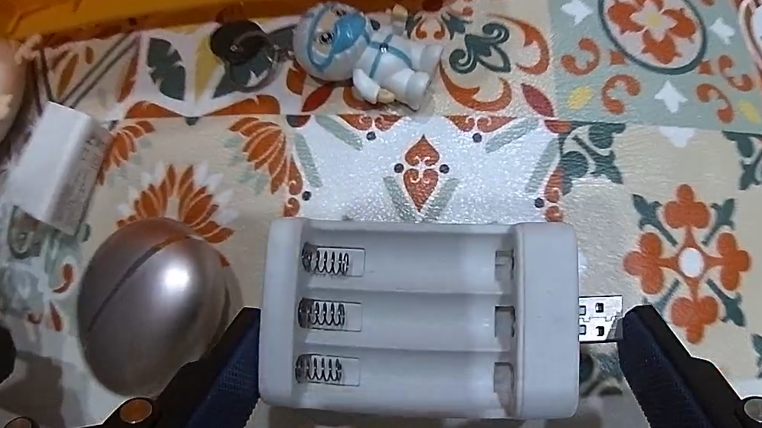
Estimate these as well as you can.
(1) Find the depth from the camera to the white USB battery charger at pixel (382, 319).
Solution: 10.7 cm
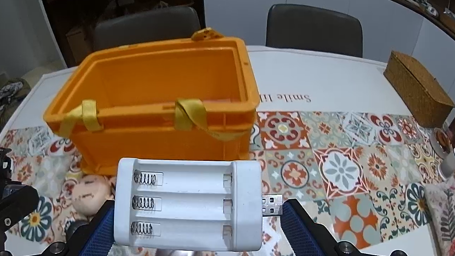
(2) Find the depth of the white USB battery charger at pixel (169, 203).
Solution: 10.8 cm
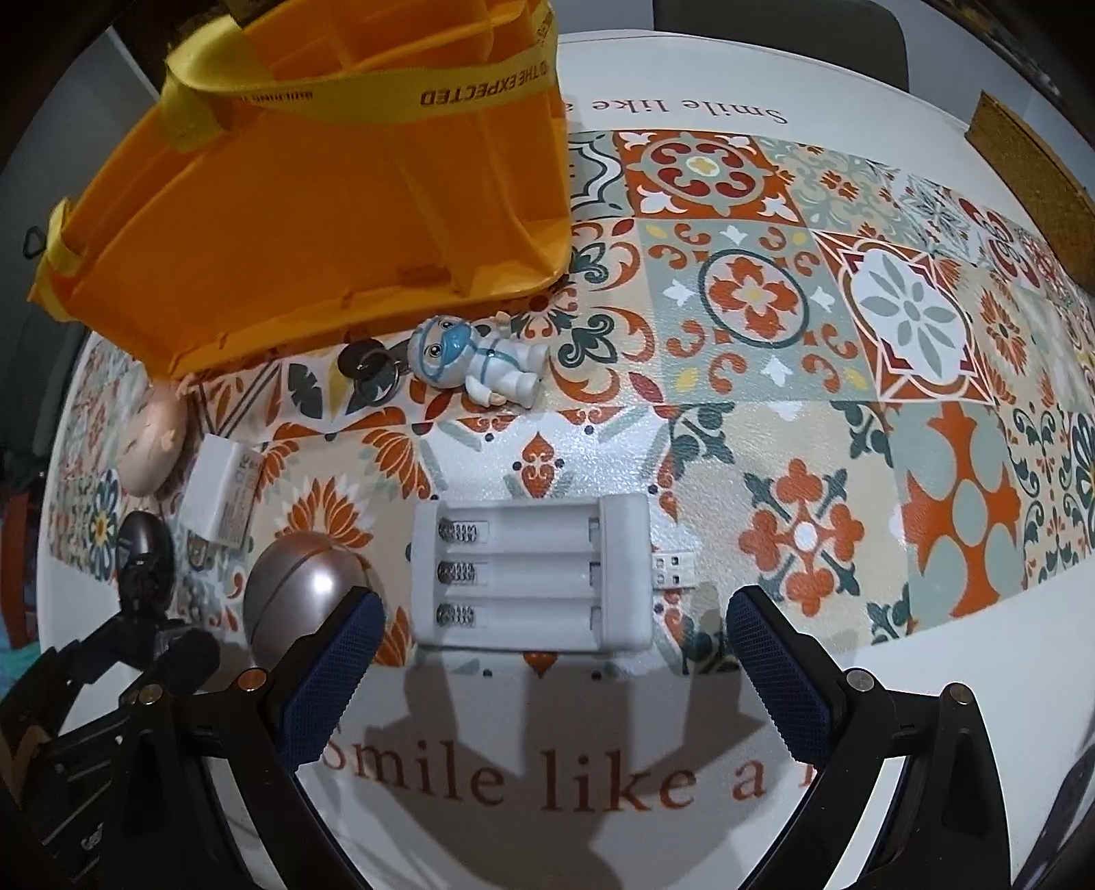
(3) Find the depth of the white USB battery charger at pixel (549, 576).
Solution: 12.9 cm
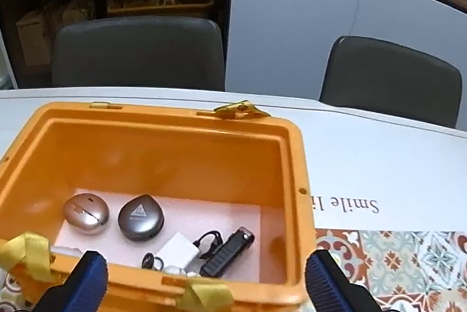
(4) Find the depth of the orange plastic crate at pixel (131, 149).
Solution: 35.2 cm
